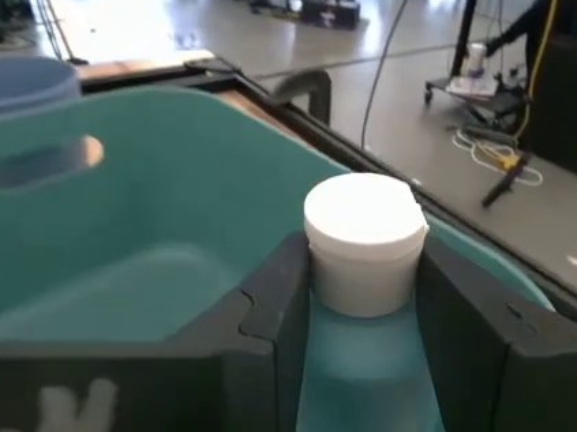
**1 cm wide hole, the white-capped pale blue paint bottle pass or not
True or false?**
false

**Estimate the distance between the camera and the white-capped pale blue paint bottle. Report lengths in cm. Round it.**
From where the picture was taken, the white-capped pale blue paint bottle is about 9 cm away.

